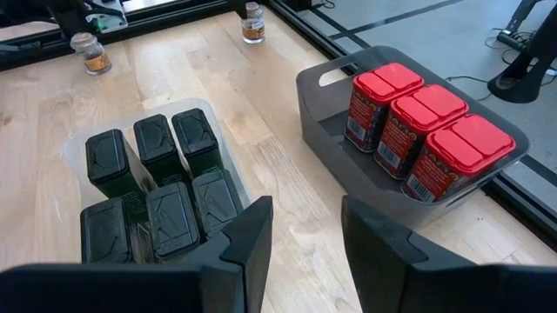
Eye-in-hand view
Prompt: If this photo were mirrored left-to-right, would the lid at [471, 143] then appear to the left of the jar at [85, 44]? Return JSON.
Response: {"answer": "yes"}

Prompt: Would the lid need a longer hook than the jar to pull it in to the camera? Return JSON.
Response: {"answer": "no"}

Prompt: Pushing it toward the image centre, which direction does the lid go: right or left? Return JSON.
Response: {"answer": "left"}

